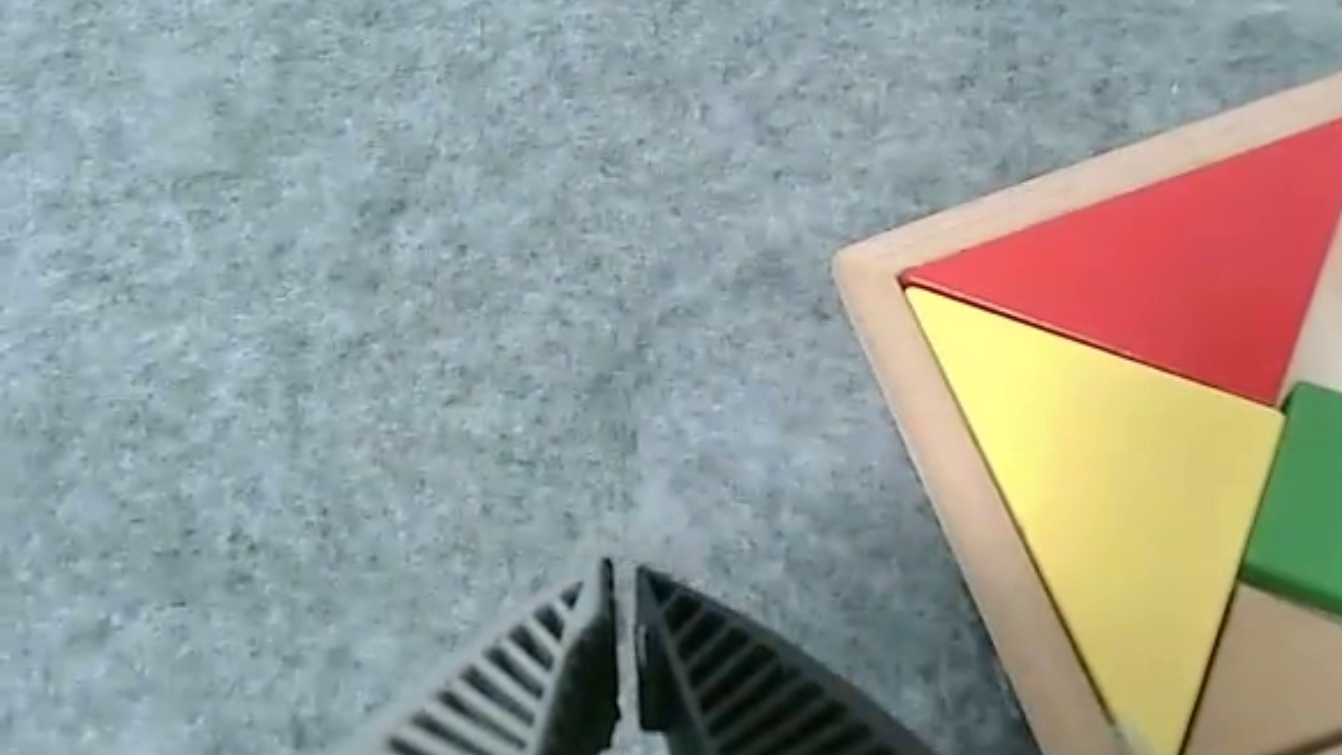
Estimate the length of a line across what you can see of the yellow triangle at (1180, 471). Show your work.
Physical size ~ 4.8 cm
Endpoints: (1026, 546), (1280, 424)
Size in pixels = sqrt((1280 - 1026)**2 + (546 - 424)**2) = 282 px
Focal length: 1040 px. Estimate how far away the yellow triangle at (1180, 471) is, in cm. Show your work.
Depth = focal length * physical size / size in pixels = 1040 * 4.8 / 282 = 17.7 cm
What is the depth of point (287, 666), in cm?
19.6
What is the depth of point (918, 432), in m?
0.187
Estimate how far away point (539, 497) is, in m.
0.202
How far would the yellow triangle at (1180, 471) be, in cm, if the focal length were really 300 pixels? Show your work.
Depth = focal length * physical size / size in pixels = 300 * 4.8 / 282 = 5.1 cm
